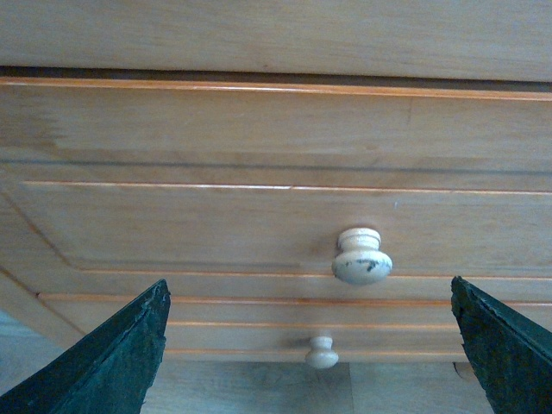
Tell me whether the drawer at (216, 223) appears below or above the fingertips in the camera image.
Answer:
above
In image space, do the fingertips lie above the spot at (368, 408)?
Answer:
yes
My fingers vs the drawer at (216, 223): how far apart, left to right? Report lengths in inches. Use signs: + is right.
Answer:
-1.3
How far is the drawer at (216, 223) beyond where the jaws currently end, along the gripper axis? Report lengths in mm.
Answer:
46
